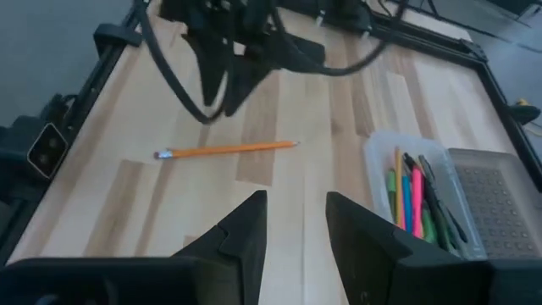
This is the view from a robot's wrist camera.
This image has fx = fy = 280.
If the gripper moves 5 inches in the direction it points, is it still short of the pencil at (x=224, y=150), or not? Yes
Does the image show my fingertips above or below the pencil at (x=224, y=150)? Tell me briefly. In the image, the fingertips are below the pencil at (x=224, y=150).
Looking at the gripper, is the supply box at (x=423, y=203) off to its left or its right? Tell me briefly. Confirmed: right.
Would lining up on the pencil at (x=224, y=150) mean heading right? No
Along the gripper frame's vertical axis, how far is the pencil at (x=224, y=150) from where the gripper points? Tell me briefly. Move 2.4 inches down.
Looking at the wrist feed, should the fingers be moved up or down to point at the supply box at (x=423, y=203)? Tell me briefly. It's down.
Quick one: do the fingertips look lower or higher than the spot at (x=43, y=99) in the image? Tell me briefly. In the image, the fingertips appear lower than the spot at (x=43, y=99).
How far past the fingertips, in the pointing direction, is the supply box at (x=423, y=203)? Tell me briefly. The supply box at (x=423, y=203) is 9.1 inches ahead.
